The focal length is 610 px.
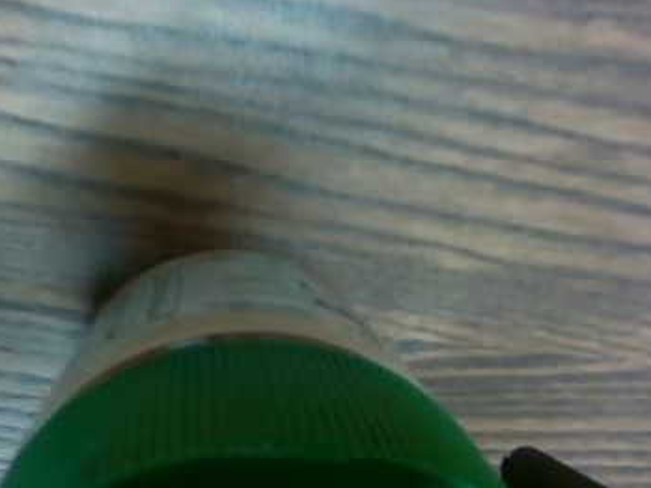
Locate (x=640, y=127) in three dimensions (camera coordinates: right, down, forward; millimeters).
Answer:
(67, -25, 143)

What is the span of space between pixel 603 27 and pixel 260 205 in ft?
0.264

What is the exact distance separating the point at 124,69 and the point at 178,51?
0.012 metres

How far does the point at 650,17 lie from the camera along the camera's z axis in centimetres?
13.9

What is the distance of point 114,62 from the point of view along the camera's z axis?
11.7cm

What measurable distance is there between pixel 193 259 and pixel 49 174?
0.035 m

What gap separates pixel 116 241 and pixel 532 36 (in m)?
0.097

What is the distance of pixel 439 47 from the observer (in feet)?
0.429

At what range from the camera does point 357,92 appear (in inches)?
5.06

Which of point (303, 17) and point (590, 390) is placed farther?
point (590, 390)

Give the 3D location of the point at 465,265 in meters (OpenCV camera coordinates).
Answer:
(0.030, 0.005, 0.140)

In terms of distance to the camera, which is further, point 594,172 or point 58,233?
point 594,172

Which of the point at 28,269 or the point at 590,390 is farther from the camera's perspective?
the point at 590,390

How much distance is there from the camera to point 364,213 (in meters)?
0.134

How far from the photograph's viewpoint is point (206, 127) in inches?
4.86

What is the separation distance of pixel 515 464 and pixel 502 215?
2.36 inches

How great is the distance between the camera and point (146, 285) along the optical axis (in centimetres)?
11.2

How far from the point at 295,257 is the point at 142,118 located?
0.044 meters

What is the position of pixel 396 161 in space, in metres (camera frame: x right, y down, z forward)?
(0.014, -0.018, 0.133)

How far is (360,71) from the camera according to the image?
0.128 meters

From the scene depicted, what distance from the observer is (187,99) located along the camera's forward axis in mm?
122
